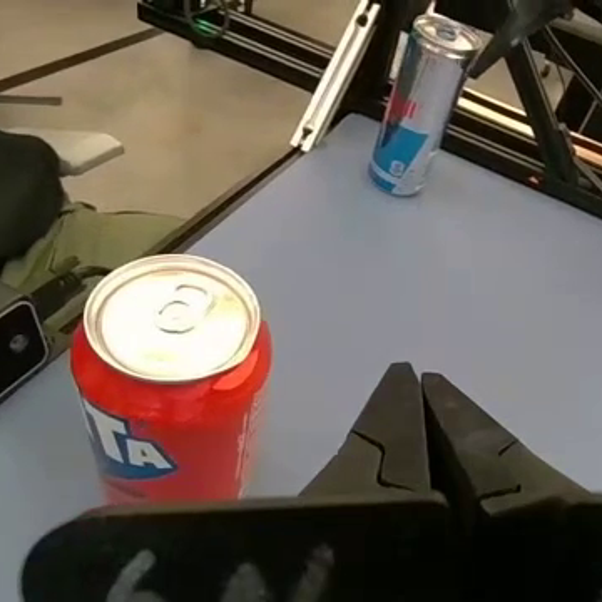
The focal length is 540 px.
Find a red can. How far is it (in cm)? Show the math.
Position in the image: (173, 340)
Edges: (76, 381), (267, 374)
Size in pixels = sqrt((267 - 76)^2 + (381 - 374)^2) = 191 px
Actual size ≈ 5.8 cm
Depth = focal length * actual size / size in pixels = 540 * 5.8 / 191 = 16.4 cm
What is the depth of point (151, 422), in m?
0.163
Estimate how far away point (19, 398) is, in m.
0.252
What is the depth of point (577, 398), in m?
0.356
